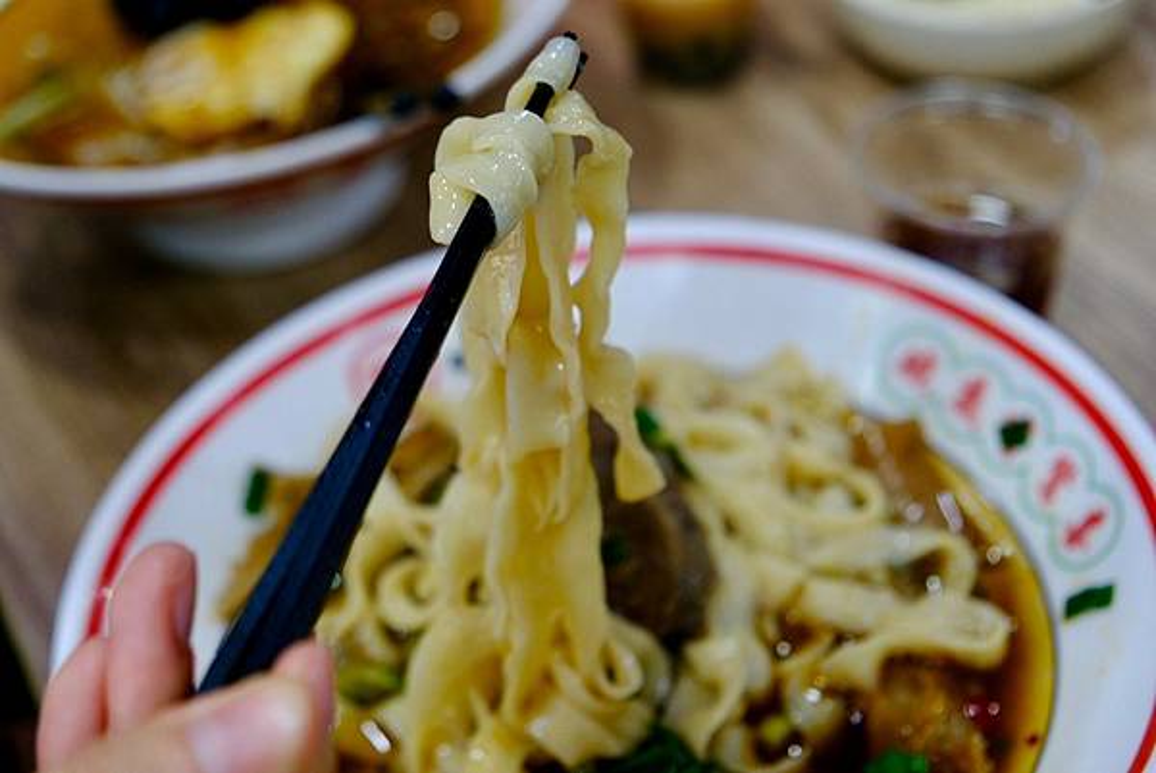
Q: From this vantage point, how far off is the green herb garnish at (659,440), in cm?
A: About 53.3 centimeters.
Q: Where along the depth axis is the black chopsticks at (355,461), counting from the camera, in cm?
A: The camera is 37.2 centimeters from the black chopsticks at (355,461).
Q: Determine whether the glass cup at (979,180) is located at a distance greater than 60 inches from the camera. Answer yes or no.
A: no
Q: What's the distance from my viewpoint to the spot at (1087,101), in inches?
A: It's about 26.7 inches away.
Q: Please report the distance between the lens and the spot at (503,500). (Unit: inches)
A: Around 18.1 inches.
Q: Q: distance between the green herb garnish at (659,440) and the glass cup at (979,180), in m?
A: My estimate is 0.166 meters.
